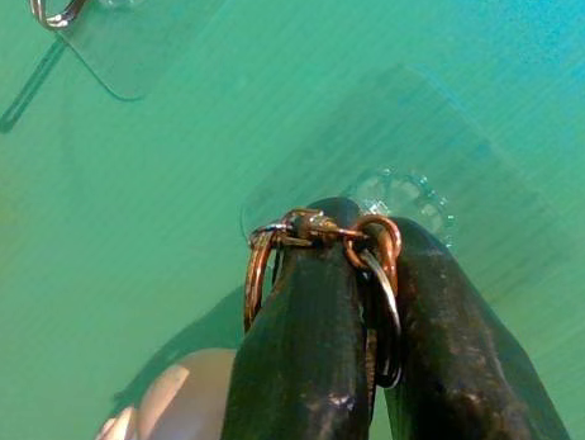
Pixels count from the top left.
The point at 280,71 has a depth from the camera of thirteen centimetres.
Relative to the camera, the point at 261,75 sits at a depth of thirteen centimetres.
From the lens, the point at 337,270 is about eight centimetres away.
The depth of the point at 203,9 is fourteen centimetres.
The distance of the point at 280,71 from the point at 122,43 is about five centimetres.
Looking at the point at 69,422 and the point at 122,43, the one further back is the point at 69,422.
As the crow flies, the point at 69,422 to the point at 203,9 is fifteen centimetres.
